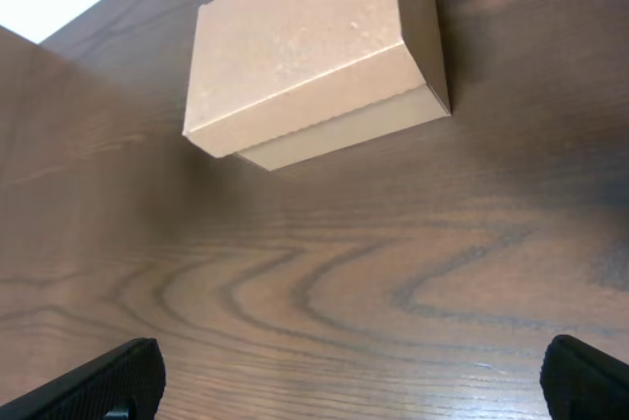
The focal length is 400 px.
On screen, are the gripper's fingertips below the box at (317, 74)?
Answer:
yes
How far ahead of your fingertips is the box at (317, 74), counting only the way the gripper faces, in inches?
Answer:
8.0 in
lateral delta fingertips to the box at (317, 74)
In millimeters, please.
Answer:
23 mm left
